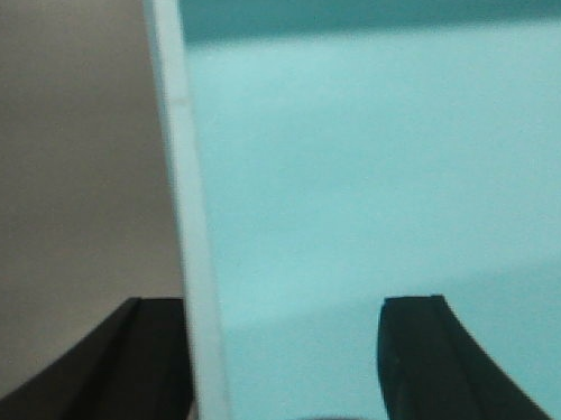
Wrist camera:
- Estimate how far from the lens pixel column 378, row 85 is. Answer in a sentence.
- That's 21.0 cm.
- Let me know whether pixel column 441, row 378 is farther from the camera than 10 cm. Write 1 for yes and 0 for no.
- 0
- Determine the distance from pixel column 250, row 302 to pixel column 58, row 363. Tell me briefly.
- Around 13.4 cm, point to point.
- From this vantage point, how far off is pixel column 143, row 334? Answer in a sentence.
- It's roughly 9.9 cm from the lens.
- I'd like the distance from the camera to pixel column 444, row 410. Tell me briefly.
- Depth: 8.0 cm.
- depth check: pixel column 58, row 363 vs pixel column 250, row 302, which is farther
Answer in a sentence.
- The more distant is pixel column 250, row 302.
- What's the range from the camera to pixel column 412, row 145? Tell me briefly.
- 20.8 cm from the camera.
